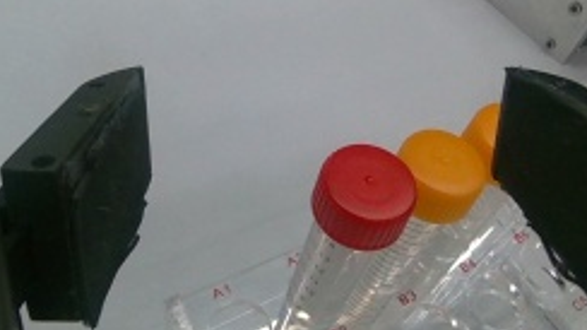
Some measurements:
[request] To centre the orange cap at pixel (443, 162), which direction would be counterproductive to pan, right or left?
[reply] Left.
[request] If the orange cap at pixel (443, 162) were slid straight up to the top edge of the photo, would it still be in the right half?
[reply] Yes.
